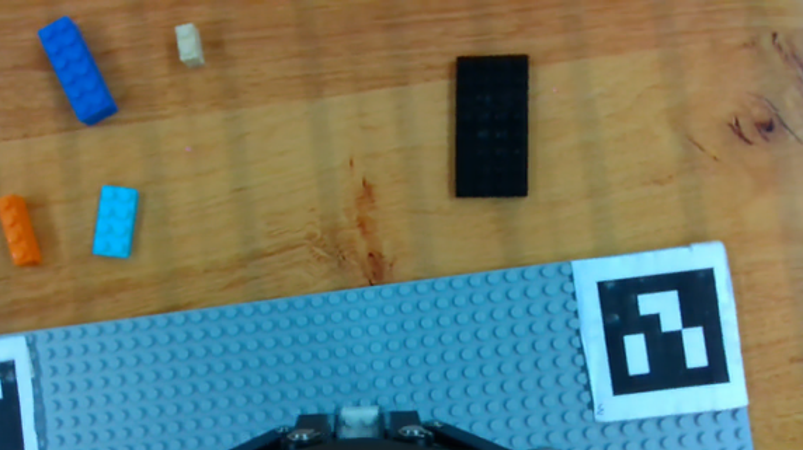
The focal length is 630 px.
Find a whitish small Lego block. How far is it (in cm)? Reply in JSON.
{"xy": [186, 30], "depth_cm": 28.9}
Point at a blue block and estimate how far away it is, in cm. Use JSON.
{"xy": [65, 46], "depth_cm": 29.4}
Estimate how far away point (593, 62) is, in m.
0.287
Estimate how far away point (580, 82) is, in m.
0.287
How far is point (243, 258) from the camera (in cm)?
29.5
